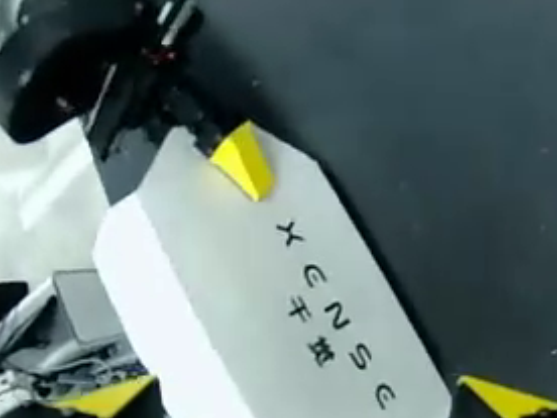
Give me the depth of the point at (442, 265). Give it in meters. Its depth is about 0.297 m.
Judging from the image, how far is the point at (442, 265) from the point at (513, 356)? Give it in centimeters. Around 9.2 cm, point to point.
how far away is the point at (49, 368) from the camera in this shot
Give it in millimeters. The depth is 1039 mm.
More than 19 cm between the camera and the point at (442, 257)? Yes.
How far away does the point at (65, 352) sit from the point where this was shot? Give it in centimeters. It's roughly 99.8 cm from the lens.
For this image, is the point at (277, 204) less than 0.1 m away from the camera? No.
